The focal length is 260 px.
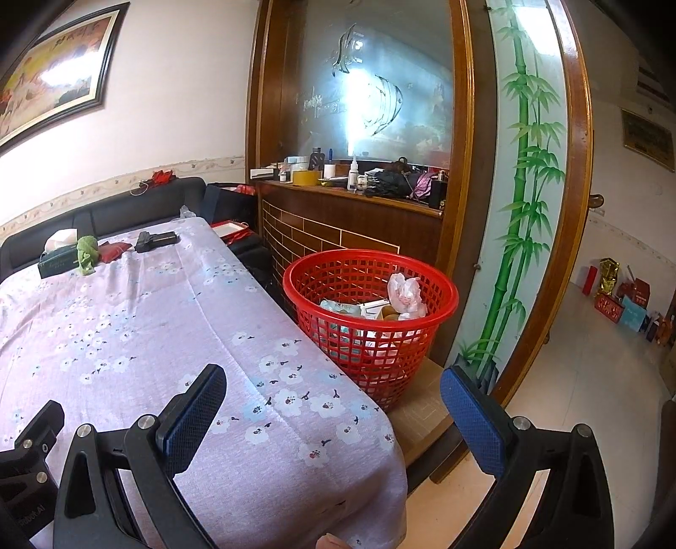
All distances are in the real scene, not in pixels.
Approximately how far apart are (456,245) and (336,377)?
1.429 feet

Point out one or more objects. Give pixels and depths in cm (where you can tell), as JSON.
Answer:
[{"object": "bamboo-painted glass panel", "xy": [519, 202]}, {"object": "white plastic bag", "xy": [405, 295], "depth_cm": 32.4}, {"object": "red mesh basket", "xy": [372, 325]}, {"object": "wooden counter", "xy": [350, 210], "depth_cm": 71.6}]

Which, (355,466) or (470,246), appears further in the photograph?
(470,246)

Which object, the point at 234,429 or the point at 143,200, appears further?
the point at 143,200

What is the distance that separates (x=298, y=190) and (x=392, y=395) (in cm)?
79.6

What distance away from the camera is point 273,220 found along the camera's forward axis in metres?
1.17

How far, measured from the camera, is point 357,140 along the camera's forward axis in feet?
2.78

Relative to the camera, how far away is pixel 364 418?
0.18 meters

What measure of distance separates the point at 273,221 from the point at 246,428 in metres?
1.12

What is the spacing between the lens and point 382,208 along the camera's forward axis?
63.3 cm

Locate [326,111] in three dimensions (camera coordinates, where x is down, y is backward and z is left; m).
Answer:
(-0.786, -0.935, 0.028)

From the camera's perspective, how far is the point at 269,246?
4.287ft

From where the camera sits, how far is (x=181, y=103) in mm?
1236

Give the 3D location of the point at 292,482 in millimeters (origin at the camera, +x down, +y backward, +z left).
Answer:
(120, -131, 26)

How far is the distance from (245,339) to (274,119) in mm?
1473

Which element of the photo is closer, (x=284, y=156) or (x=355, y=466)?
(x=355, y=466)

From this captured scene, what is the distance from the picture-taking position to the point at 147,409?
160mm

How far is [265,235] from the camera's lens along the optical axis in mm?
1369
